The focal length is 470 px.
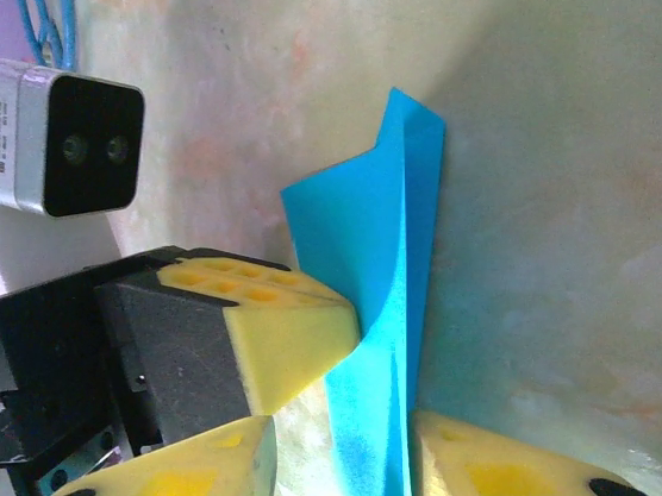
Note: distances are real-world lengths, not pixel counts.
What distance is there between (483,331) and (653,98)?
0.060 m

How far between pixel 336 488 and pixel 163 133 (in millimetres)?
205

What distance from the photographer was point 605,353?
3.51 inches

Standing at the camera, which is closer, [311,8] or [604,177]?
[604,177]

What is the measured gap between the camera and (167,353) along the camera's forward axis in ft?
0.436

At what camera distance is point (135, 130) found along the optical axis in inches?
6.48

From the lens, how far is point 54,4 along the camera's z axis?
1.402 ft

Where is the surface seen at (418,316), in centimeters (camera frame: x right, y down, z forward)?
(2.3, 1.9, 12.4)

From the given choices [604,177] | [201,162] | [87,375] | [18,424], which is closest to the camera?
[604,177]

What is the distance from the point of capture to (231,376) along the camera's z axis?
0.418ft

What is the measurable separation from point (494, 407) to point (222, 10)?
0.559ft

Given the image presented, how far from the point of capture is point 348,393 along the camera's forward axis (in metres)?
0.159

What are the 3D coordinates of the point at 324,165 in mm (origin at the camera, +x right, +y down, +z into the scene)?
(-2, -26, 149)

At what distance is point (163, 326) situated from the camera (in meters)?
0.131

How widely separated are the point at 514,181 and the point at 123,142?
0.129m

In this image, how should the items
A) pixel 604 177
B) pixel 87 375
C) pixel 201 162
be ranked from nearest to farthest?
pixel 604 177, pixel 87 375, pixel 201 162

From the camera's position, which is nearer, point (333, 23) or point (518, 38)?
point (518, 38)

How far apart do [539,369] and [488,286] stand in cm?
2.1

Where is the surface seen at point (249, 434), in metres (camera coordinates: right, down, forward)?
(-0.014, 0.033, 0.080)

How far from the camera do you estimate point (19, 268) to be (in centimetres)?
14.8

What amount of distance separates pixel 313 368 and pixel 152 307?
0.049m

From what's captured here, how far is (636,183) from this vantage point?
7.9 centimetres
